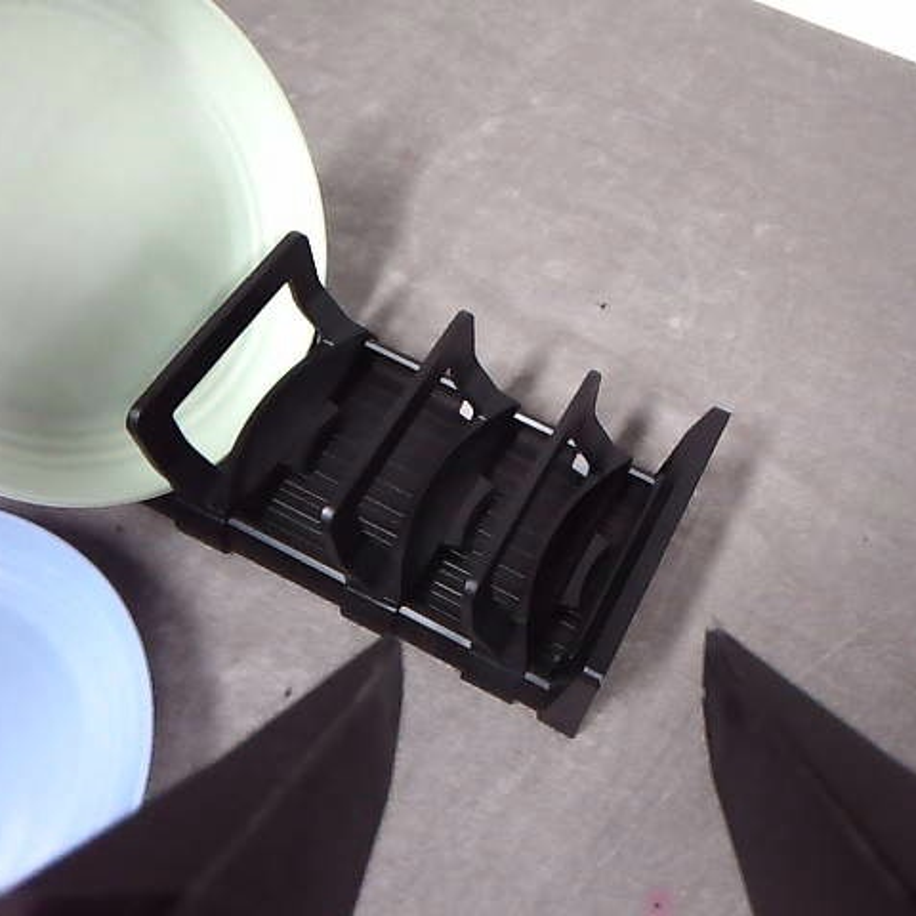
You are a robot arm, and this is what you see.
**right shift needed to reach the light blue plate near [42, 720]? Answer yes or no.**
No

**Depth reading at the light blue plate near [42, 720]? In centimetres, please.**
That's 31.0 centimetres.

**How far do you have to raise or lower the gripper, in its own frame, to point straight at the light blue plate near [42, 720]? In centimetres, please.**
Should be 12.9 centimetres down.

